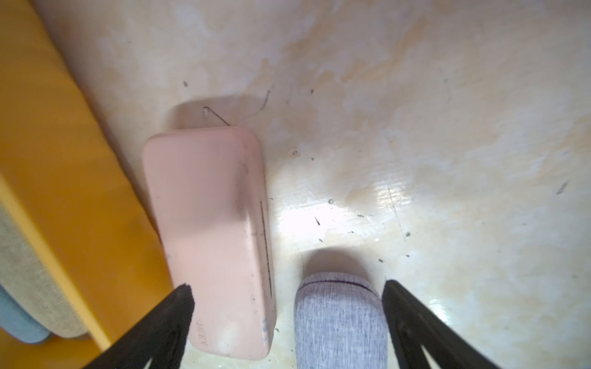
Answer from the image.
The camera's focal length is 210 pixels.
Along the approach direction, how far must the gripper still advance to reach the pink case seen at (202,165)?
0.048 m along the approach axis.
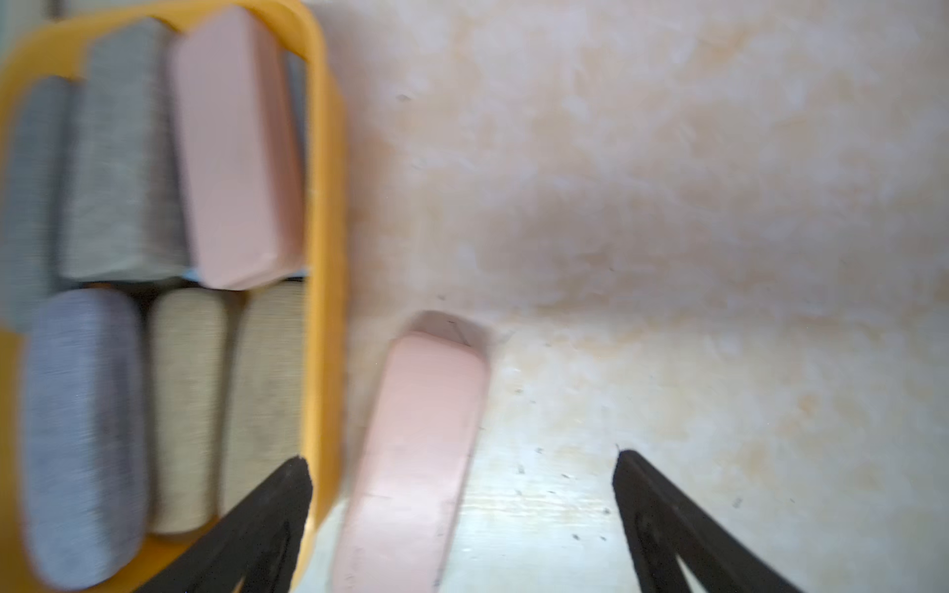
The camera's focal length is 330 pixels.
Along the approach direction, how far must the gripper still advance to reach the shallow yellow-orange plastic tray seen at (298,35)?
0.214 m along the approach axis.
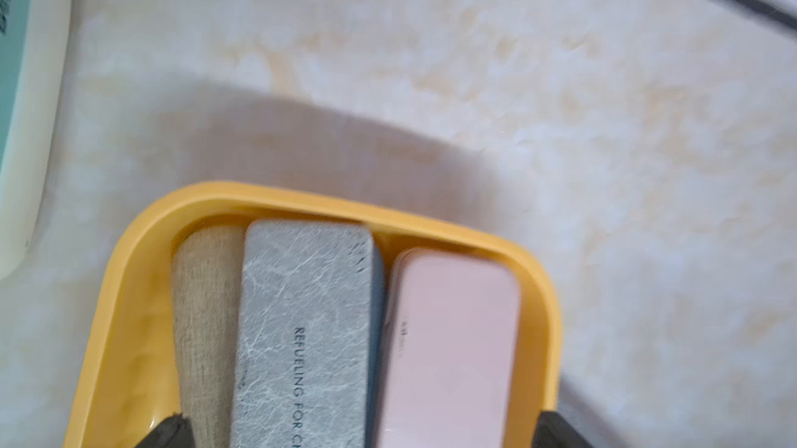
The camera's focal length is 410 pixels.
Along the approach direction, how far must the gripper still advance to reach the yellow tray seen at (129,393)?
0.085 m along the approach axis.
